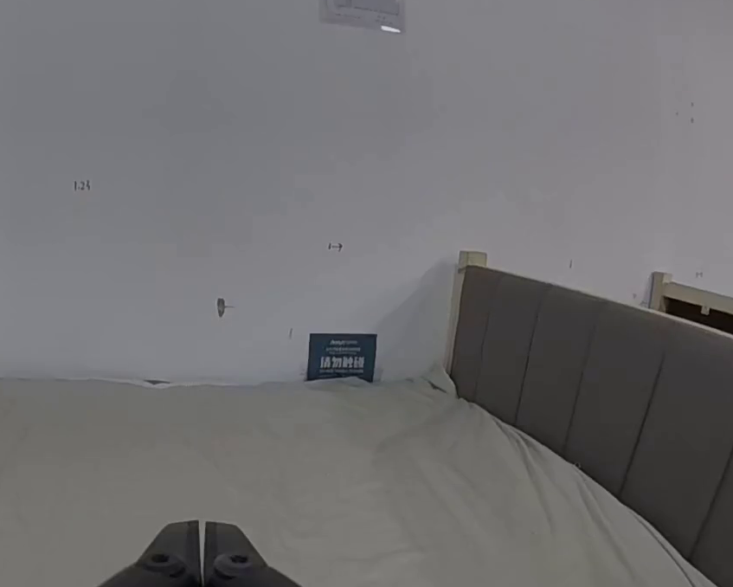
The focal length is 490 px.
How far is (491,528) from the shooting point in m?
0.620

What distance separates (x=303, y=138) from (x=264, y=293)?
381mm

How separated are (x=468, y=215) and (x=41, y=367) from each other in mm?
1165

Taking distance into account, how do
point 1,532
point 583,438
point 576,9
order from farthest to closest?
point 576,9 > point 583,438 > point 1,532

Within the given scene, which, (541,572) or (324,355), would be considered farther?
(324,355)

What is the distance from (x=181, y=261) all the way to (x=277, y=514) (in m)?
0.681

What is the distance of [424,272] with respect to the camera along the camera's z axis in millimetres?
1285

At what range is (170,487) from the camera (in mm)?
623

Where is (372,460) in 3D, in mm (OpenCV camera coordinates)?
(19, 272, 791)

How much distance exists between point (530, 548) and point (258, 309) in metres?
0.810

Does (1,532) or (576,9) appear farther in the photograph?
(576,9)

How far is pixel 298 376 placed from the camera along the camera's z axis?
1.214 m

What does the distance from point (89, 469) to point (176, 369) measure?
500 millimetres

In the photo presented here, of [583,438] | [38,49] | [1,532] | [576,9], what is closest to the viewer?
[1,532]

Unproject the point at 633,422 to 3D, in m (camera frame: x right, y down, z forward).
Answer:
(0.399, 0.174, 0.653)

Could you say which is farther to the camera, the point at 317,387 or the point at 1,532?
the point at 317,387

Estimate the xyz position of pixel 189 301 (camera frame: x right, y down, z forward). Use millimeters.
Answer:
(-413, 18, 1098)

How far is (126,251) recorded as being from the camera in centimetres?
103.2

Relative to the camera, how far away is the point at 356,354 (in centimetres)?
125.6

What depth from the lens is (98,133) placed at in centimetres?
97.0

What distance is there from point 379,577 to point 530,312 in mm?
595

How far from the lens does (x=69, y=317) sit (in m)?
1.004

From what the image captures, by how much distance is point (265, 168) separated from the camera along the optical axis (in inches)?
43.84
